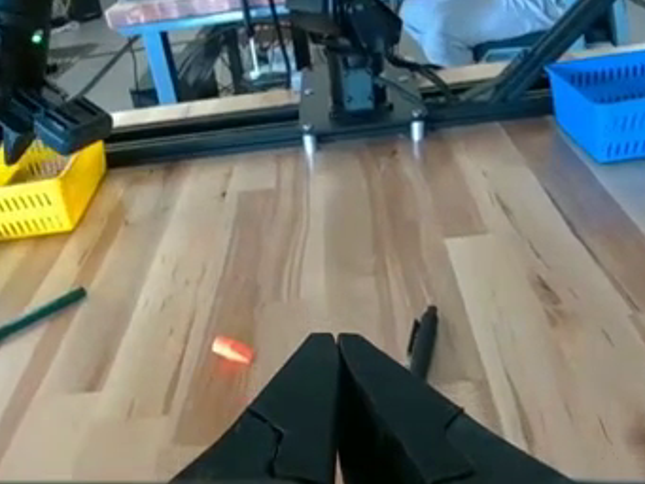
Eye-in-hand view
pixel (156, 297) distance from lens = 43.7cm
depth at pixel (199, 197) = 56.2cm
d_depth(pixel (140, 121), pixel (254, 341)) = 34.3cm
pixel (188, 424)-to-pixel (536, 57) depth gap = 26.4cm
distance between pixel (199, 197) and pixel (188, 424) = 27.4cm
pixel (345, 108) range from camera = 62.3cm
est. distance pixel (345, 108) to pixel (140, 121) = 26.2cm
